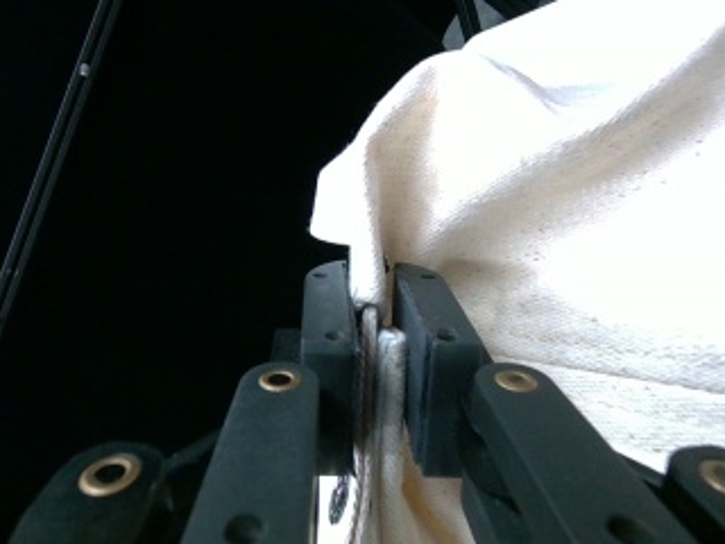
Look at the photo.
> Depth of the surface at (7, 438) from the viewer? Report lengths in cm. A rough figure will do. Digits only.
97
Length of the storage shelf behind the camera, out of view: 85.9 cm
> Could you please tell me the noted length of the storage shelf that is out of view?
The storage shelf is noted as 85.9 cm long.
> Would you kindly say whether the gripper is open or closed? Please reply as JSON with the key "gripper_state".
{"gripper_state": "closed"}
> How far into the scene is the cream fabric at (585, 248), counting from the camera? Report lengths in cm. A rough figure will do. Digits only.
16
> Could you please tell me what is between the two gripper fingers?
A fold of cream fabric is between the two gripper fingers.
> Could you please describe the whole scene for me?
A dark gripper with brass-coloured rings at its joints is seen at the bottom of the view, along with a pale woven cloth that fills much of the right side. The left side is mostly black, with a thin dark rail running diagonally across it.
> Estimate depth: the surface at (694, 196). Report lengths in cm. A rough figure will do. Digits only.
14
